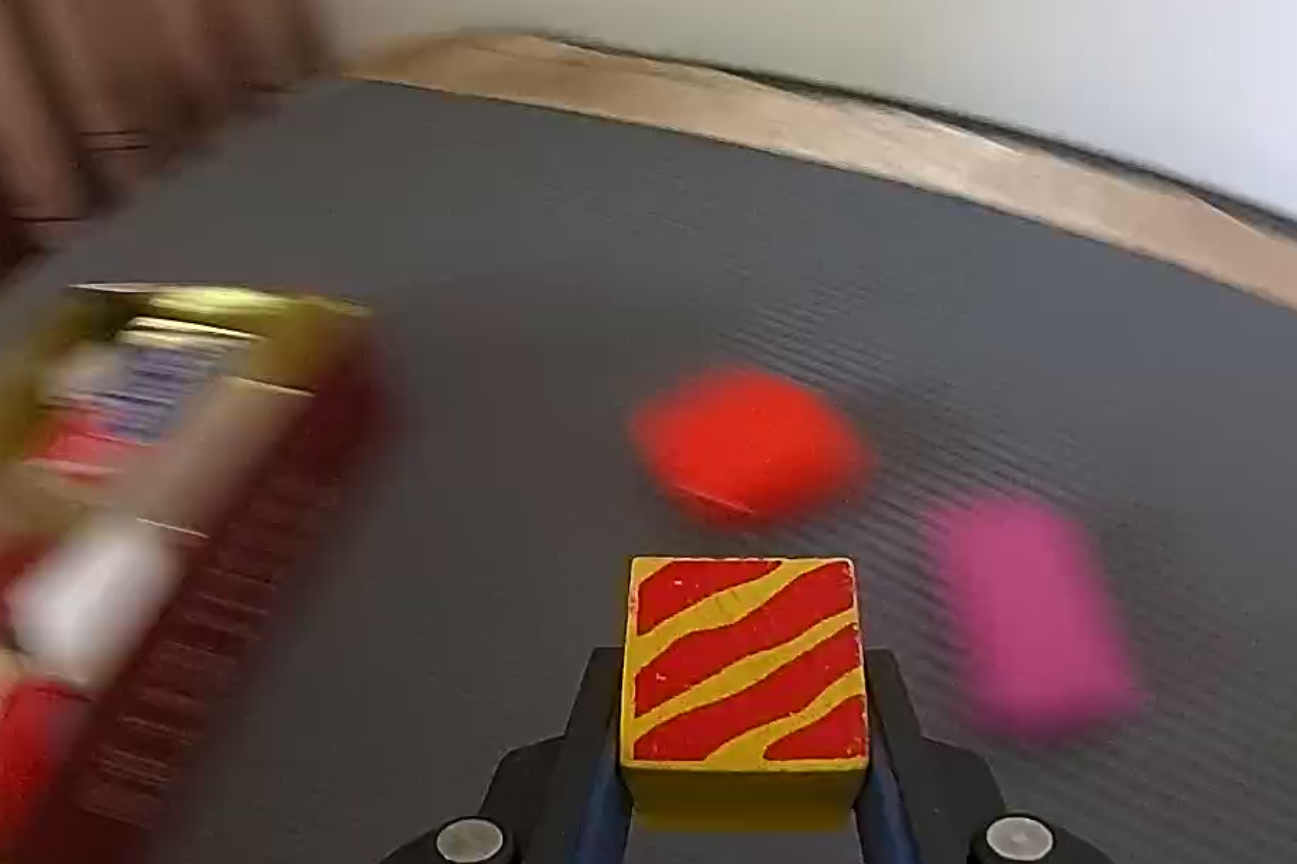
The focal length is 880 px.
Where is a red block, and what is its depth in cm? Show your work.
Location: (747, 444)
Edge pixels: (667, 494), (830, 400)
Size in pixels = sqrt((830 - 667)^2 + (494 - 400)^2) = 188 px
Actual size: about 5.1 cm
Depth = focal length * actual size / size in pixels = 880 * 5.1 / 188 = 23.9 cm
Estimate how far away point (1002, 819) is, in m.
0.077
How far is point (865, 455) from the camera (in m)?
0.243
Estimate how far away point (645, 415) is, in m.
0.264
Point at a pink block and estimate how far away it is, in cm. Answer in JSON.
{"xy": [1036, 614], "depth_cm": 18.1}
